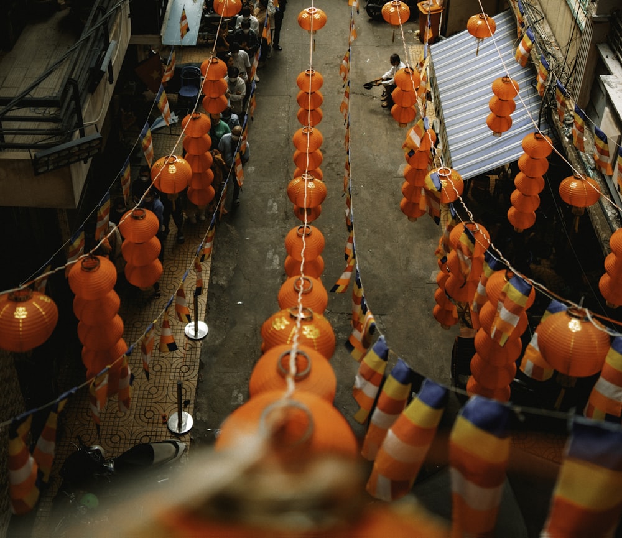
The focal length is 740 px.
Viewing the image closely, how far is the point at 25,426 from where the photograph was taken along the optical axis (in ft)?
24.3

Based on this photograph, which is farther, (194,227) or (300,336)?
(194,227)

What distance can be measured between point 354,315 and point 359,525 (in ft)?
12.5

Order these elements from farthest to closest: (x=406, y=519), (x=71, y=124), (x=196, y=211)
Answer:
(x=196, y=211) > (x=71, y=124) > (x=406, y=519)

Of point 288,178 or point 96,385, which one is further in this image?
point 288,178

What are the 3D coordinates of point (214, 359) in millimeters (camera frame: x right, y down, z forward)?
(-1820, 1697, 13867)

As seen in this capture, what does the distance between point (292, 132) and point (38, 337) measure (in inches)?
482

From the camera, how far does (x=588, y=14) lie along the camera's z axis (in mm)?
12852

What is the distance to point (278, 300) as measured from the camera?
9.53m

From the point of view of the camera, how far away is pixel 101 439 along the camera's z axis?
39.8 ft

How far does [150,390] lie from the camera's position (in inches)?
512

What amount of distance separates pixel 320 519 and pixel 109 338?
597 centimetres

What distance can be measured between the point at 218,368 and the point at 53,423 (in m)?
5.62

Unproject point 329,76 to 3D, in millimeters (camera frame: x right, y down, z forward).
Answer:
(576, -5839, 22391)

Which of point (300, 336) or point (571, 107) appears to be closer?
point (300, 336)

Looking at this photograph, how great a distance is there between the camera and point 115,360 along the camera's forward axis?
1122cm

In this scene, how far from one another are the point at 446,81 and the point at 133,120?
309 inches

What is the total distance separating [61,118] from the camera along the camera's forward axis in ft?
38.0

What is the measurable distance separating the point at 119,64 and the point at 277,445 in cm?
1127

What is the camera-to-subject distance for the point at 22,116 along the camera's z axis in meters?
11.6

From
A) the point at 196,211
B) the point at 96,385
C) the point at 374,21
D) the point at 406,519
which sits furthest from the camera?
the point at 374,21

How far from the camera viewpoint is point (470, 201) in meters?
17.4

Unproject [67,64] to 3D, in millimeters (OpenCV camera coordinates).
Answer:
(-4515, -3794, 13664)
